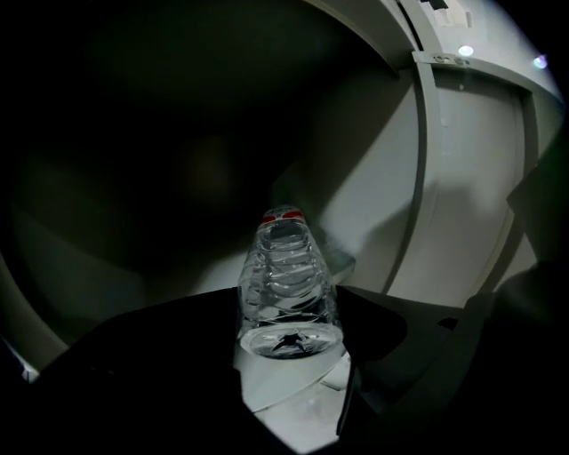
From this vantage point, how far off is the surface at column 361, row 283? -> 6.1 in
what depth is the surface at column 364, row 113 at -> 3.8 in
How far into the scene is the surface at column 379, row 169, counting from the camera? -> 4.2 in
